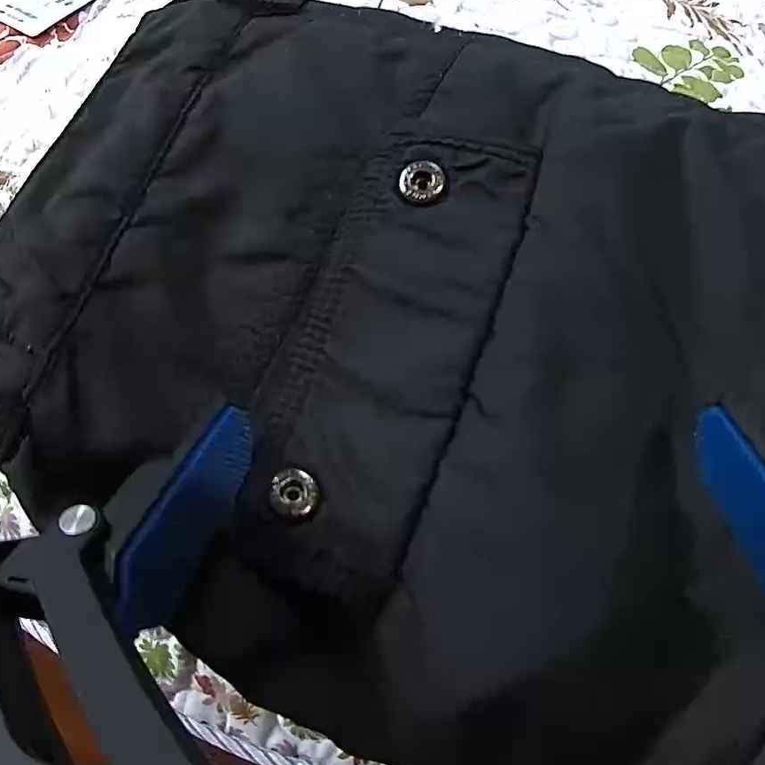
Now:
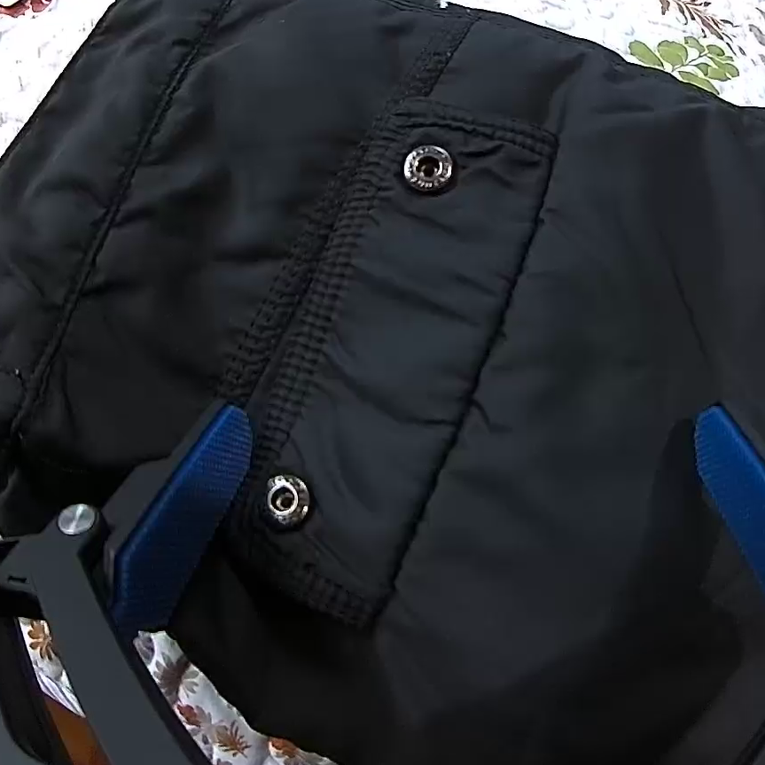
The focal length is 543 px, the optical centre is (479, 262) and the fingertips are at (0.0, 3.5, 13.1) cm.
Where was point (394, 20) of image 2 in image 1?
[391, 47]
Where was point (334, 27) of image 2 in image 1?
[334, 55]
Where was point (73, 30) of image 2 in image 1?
[96, 60]
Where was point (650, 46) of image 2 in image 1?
[653, 52]
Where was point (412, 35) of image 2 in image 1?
[407, 59]
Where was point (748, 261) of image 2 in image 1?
[726, 267]
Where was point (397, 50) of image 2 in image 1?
[393, 74]
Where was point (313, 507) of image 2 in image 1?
[321, 498]
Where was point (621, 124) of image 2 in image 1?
[604, 137]
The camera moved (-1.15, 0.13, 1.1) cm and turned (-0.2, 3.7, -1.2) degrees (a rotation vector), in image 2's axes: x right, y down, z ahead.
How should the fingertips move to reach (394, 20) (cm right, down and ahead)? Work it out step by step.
Same point in image 1: (391, 47)
Lens distortion: noticeable, but triangulation still works here
Corrected for the turn = (391, 47) rotated by (0.2, -3.7, 1.2) degrees = (359, 40)
Disparity in x = 359 - 394 = -35 px
Pixels from centre = 359 - 479 = -120 px
Depth = (focal length * move right - pixels from centre * move ahead) / disparity = (543 * (-1.15) - (-120) * 1.1) / (-35) = (-624.45 - (-132)) / (-35) = -492.45 / (-35) = 14.1 cm
Right of the camera ~ -2.4 cm
Down from the camera ~ -6.8 cm
Offset = (right, down, depth) - fingertips = (-2.4, -6.8, 14.1) - (0.0, 3.5, 13.1) = (-2.4, -10.3, 1.0) cm
If I closed now, would that point be between the fingertips? no
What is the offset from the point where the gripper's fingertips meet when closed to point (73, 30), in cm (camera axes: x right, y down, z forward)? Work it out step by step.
Same point in image 1: (96, 60)
Lens distortion: too large to triangulate
Depth by eye ~ 18.7 cm
Right of the camera ~ -19.4 cm
Down from the camera ~ -11.1 cm
Offset = (right, down, depth) - fingertips = (-19.4, -11.1, 18.7) - (0.0, 3.5, 13.1) = (-19.4, -14.6, 5.6) cm
If I closed now, would that point be between the fingertips? no
